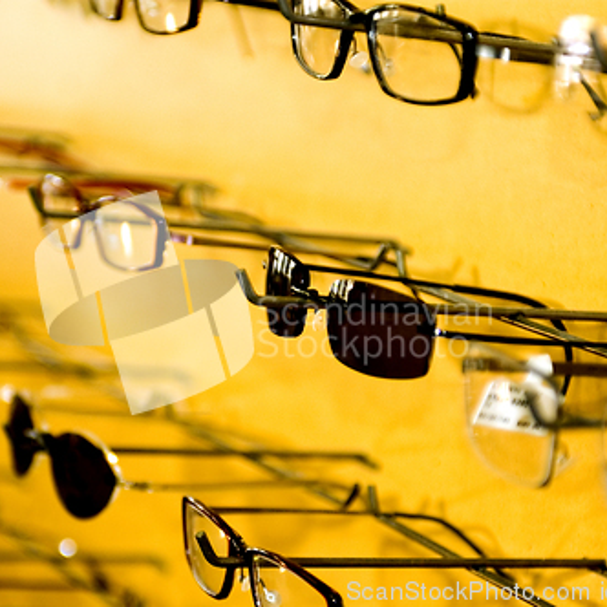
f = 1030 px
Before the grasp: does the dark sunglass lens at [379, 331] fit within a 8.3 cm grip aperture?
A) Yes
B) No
A

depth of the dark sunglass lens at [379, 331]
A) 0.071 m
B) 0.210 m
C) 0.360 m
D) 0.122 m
C

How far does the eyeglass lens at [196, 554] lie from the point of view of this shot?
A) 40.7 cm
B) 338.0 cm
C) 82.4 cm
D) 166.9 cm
A

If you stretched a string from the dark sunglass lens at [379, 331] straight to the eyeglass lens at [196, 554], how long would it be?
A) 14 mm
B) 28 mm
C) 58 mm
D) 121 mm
D

